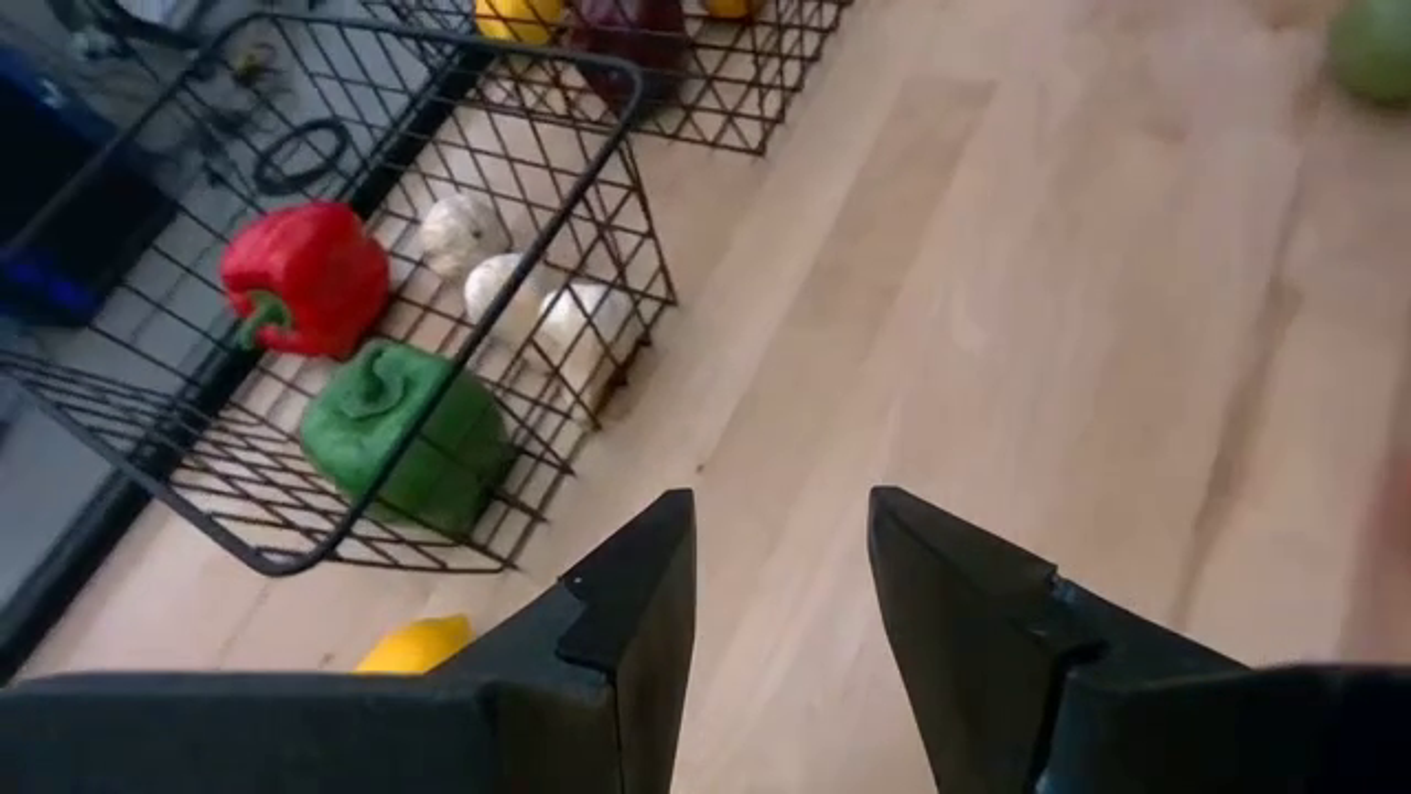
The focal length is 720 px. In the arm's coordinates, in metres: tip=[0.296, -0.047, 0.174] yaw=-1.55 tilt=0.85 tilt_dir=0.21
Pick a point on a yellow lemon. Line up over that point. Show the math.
Yellow lemon: at (424, 642)
Spot straight below the gripper: (843, 678)
Offset right in the image: about -0.161 m
Offset up in the image: about 0.013 m
Image right, in the arm's axes = (cos(yaw), sin(yaw)) = (cos(-1.55), sin(-1.55)) = (0.021, -1.000)
Image up, in the arm's axes = (-sin(yaw), cos(yaw)) = (1.000, 0.021)
Move = offset right * image right + offset up * image up = -0.161 * (0.021, -1.000) + 0.013 * (1.000, 0.021) = (0.010, 0.161) m
New position = tip + move = (0.296, -0.047) + (0.010, 0.161) = (0.306, 0.114) m
Length of the move = sqrt(0.010^2 + 0.161^2) = 0.161 m
Lined up to begin with (within 0.02 m)? 0.161 >= 0.02, so no
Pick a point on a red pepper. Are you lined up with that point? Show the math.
Red pepper: at (305, 274)
Spot straight below the gripper: (843, 678)
Offset right in the image: about -0.258 m
Offset up in the image: about 0.198 m
Image right, in the arm's axes = (cos(yaw), sin(yaw)) = (cos(-1.55), sin(-1.55)) = (0.021, -1.000)
Image up, in the arm's axes = (-sin(yaw), cos(yaw)) = (1.000, 0.021)
Move = offset right * image right + offset up * image up = -0.258 * (0.021, -1.000) + 0.198 * (1.000, 0.021) = (0.193, 0.262) m
New position = tip + move = (0.296, -0.047) + (0.193, 0.262) = (0.489, 0.215) m
Length of the move = sqrt(0.193^2 + 0.262^2) = 0.325 m
Lined up (within 0.02 m)? 0.325 >= 0.02, so no
